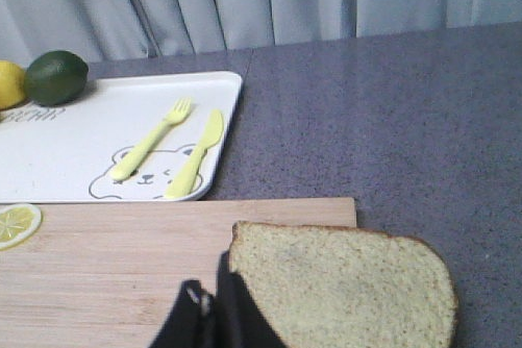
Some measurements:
**Question:** How far left or right should I steer the arm to line up with the bread at (361, 302)?
A) right: 9 centimeters B) left: 9 centimeters
**Answer:** A) right: 9 centimeters

**Question:** Find the left/right offset of the wooden cutting board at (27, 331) relative to the tips of the gripper.
A) left: 13 centimeters B) right: 13 centimeters
**Answer:** A) left: 13 centimeters

**Question:** Give the along-axis distance from the fingertip plane to the bread at (361, 302).
A) 34 centimeters B) 69 centimeters C) 17 centimeters
**Answer:** C) 17 centimeters

**Question:** At what distance from the camera does the wooden cutting board appear?
A) 36 centimeters B) 22 centimeters
**Answer:** A) 36 centimeters

